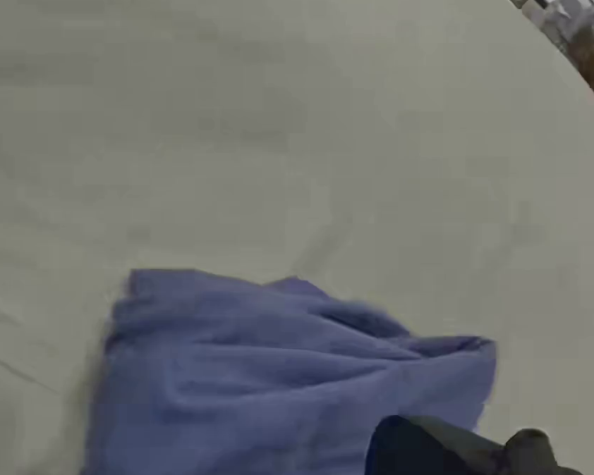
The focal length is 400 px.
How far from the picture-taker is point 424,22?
52.8 centimetres

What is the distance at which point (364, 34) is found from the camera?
0.419 meters

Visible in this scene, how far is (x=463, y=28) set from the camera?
2.012 ft

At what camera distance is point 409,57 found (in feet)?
1.461

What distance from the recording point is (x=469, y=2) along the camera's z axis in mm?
746
